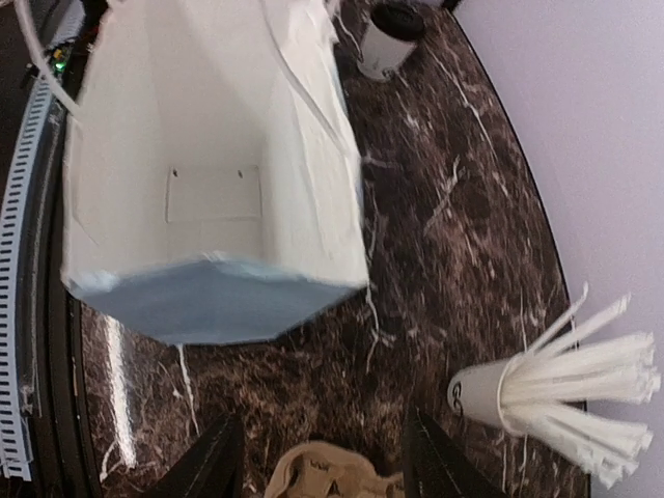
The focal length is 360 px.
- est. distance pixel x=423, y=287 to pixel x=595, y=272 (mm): 332
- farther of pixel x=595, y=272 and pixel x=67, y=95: pixel x=595, y=272
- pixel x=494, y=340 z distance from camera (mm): 443
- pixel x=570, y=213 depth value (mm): 523
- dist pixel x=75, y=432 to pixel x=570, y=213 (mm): 782
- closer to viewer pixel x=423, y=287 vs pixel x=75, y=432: pixel x=75, y=432
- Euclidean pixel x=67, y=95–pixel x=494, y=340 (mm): 690
